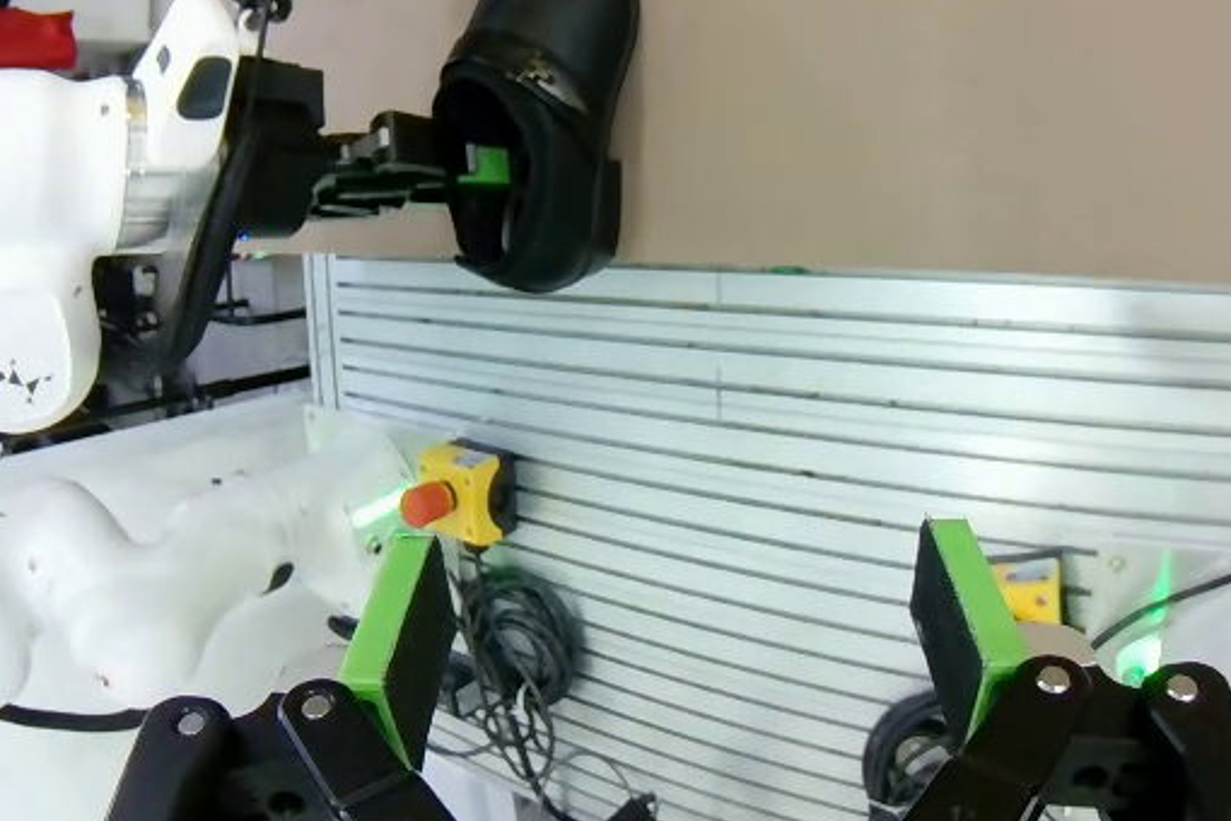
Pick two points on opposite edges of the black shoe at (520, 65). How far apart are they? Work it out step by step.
Physical size: about 10.0 cm
Edges: (449, 59), (625, 75)
Size in pixels = sqrt((625 - 449)^2 + (75 - 59)^2) = 177 px
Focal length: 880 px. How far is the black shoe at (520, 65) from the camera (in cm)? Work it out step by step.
Distance from the camera = focal length * physical size / size in pixels = 880 * 10.0 / 177 = 49.7 cm
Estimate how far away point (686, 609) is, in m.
0.71
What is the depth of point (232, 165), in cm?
37.6
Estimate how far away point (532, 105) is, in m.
0.46
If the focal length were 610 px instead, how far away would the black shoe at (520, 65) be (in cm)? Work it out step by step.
Distance from the camera = focal length * physical size / size in pixels = 610 * 10.0 / 177 = 34.5 cm
